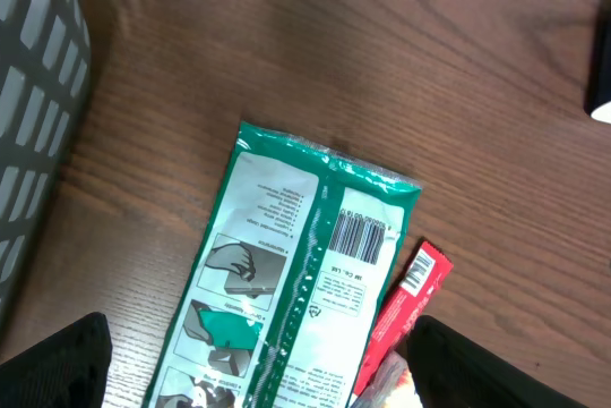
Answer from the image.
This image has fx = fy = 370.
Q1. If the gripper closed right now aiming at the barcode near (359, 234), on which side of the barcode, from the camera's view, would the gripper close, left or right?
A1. Left.

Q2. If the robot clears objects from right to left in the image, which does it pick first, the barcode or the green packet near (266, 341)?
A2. The barcode.

